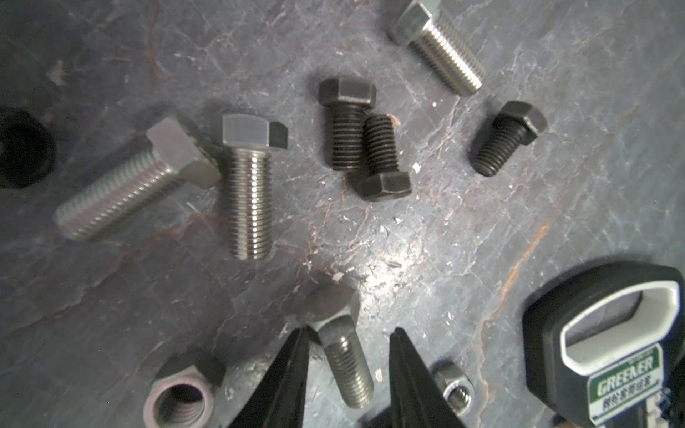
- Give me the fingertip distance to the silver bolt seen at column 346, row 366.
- 1.3 centimeters
